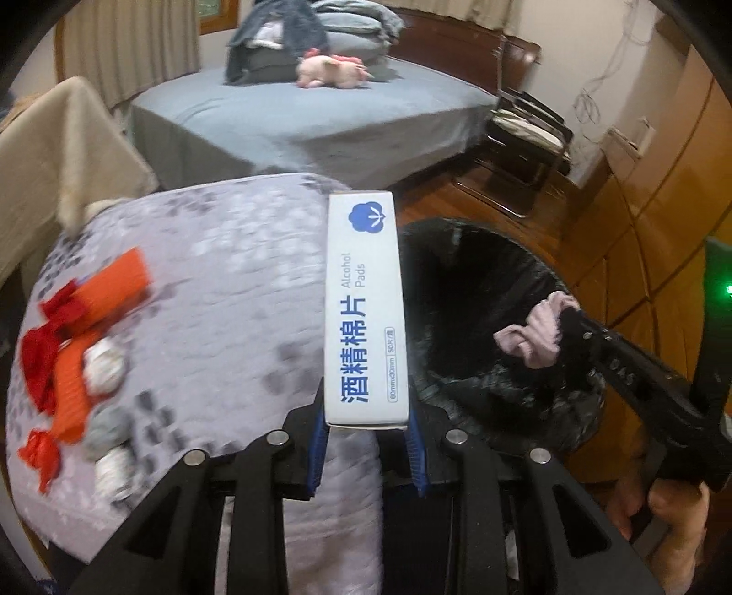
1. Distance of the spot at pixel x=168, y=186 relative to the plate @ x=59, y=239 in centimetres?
I don't see any plate in this image.
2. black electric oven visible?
no
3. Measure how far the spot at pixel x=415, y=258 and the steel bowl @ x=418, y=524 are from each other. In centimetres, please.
I can't find the steel bowl in this picture.
